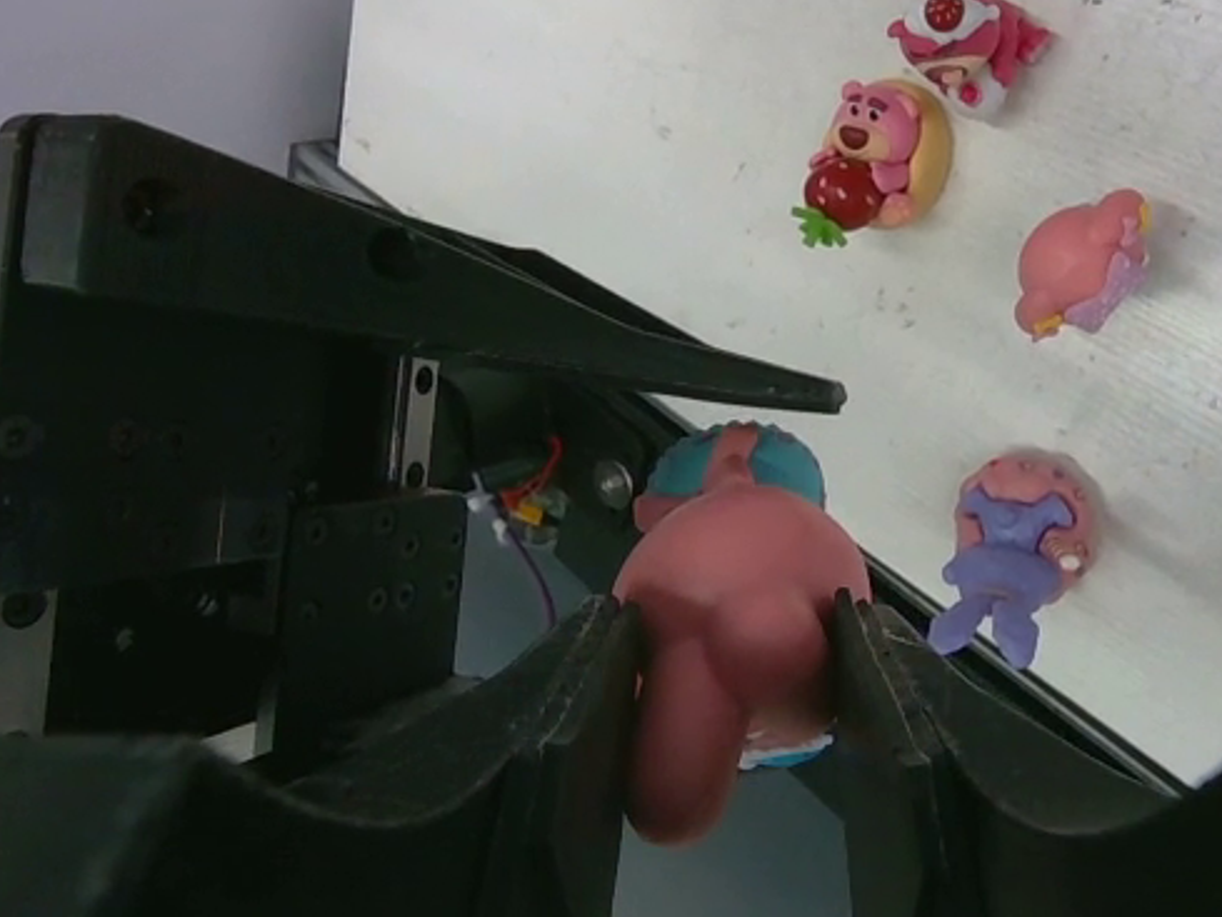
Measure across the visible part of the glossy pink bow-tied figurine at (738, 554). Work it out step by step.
Actual span ≈ 5.7 cm
Opposite edges: (730, 425), (752, 762)
Span in the image = √((752 - 730)² + (762 - 425)²) = 338 px
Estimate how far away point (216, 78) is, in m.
0.656
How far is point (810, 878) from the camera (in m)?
0.570
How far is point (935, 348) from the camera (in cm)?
43.3
